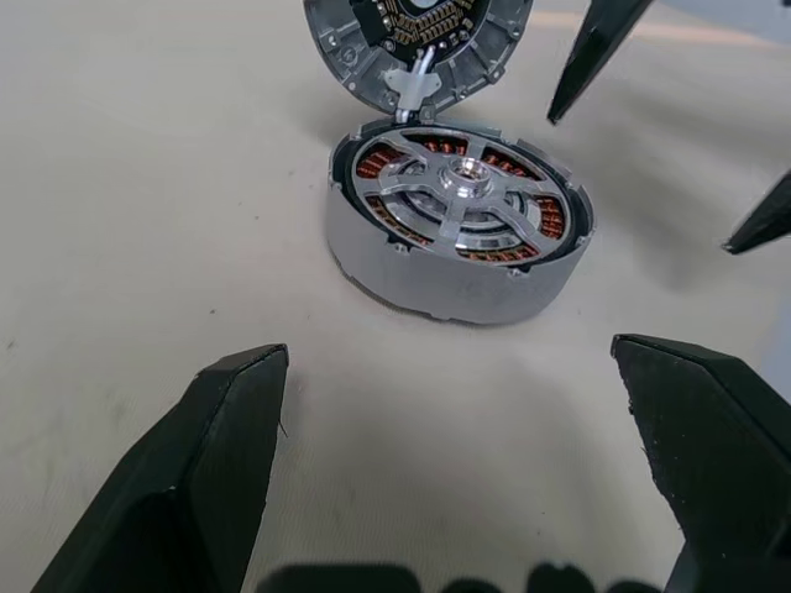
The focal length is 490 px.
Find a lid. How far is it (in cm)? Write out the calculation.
Location: (408, 56)
Endpoints: (324, 59), (507, 59)
Size in the image = 507 - 324 = 183 px
Actual size ≈ 6.3 cm
Depth = focal length · actual size / size in the image = 490 · 6.3 / 183 = 16.9 cm
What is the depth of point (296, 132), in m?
0.195
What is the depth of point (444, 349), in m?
0.137
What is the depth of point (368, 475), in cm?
10.8
